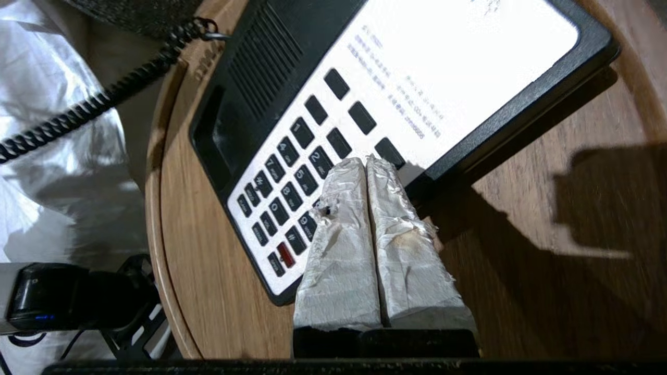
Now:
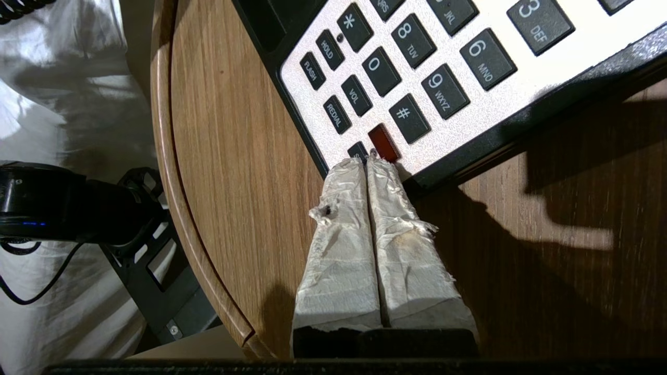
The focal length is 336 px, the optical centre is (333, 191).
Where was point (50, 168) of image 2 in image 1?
[63, 266]
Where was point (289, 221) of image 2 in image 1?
[248, 302]
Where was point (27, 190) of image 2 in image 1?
[42, 287]
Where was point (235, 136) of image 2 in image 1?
[208, 238]
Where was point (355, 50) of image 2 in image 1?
[265, 197]
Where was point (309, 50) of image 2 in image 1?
[241, 193]
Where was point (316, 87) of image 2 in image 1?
[247, 216]
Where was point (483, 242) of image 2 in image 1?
hidden
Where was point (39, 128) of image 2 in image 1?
[53, 230]
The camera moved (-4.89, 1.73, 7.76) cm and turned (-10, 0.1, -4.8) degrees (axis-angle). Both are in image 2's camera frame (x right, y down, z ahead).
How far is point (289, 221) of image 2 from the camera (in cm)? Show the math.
In image 1: (248, 302)
Lens distortion: small
With the camera's turn undone = (248, 302) rotated by (10, -0.1, 4.8) degrees = (244, 233)
Parallax in x = 244 - 289 = -45 px
Pixels from centre = 244 - 333 = -89 px
Depth = (focal length * move right - pixels from centre * move ahead) / parallax = (336 * (-4.89) - (-89) * 7.76) / (-45) = (-1643.04 - (-690.64)) / (-45) = -952.4 / (-45) = 21.2 cm
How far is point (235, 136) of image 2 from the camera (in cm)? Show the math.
In image 1: (208, 238)
Lens distortion: small
With the camera's turn undone = (208, 238) rotated by (10, -0.1, 4.8) degrees = (207, 169)
Parallax in y = 169 - 136 = 33 px
Pixels from centre = 169 - 191 = -22 px
Depth = (focal length * move down - pixels from centre * move ahead) / parallax = (336 * 1.73 - (-22) * 7.76) / 33 = (581.28 - (-170.72)) / 33 = 752 / 33 = 22.8 cm
